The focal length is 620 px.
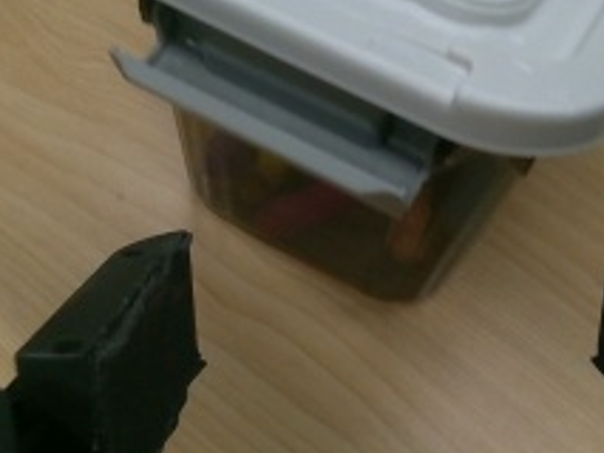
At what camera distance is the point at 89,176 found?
0.930 feet

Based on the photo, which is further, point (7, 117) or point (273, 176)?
point (7, 117)

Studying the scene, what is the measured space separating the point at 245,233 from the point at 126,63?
11.7cm

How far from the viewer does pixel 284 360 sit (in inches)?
9.43

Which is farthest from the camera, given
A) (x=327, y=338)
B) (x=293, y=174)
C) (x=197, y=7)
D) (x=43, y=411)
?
(x=327, y=338)

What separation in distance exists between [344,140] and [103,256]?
0.135 m

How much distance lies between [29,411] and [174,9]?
0.443 feet

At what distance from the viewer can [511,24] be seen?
157 millimetres

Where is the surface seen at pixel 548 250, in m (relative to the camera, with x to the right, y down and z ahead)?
(0.117, 0.011, 0.284)

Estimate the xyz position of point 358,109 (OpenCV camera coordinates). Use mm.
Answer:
(15, -31, 162)

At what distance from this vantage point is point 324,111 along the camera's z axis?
0.549 feet

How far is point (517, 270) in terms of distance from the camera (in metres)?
0.276

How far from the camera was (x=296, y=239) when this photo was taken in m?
0.252

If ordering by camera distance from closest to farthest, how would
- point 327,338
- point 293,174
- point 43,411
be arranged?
point 43,411
point 293,174
point 327,338

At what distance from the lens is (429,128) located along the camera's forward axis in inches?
5.74

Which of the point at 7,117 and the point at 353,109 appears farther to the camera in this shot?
the point at 7,117

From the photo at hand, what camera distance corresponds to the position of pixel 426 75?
0.471 ft

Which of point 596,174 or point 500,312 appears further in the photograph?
point 596,174

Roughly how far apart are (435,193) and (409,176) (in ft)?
0.110

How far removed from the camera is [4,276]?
0.821ft

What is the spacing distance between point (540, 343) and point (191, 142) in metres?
0.165

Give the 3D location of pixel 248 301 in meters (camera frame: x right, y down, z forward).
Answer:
(-0.021, 0.031, 0.253)

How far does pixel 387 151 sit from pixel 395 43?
3.0 cm
